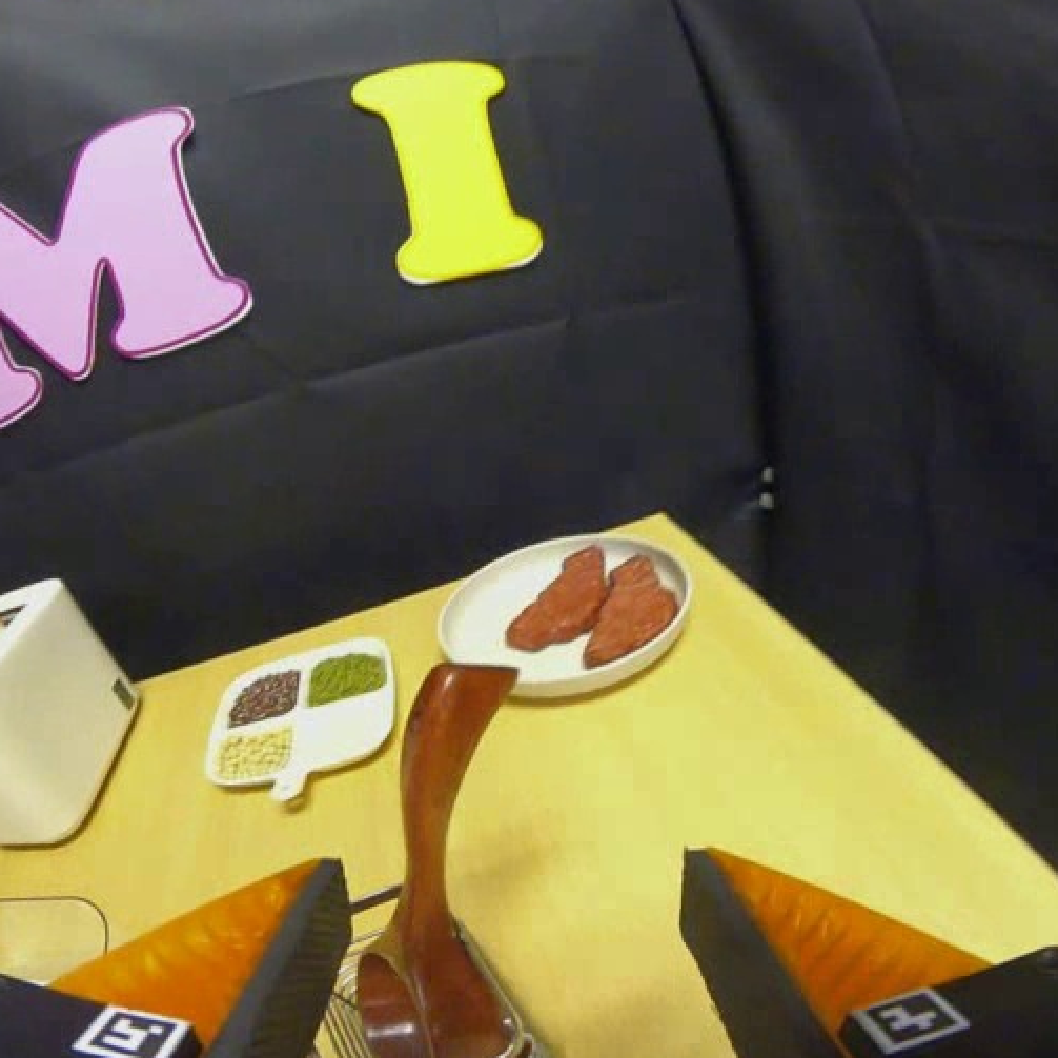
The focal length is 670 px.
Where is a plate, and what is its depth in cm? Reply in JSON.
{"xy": [512, 579], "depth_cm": 57.5}
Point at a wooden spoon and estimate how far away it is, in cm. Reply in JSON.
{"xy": [428, 1004], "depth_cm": 18.3}
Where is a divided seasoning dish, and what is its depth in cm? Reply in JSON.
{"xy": [306, 709], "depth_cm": 48.9}
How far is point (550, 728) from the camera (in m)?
0.418
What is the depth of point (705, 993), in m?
0.227
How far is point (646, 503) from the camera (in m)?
0.815
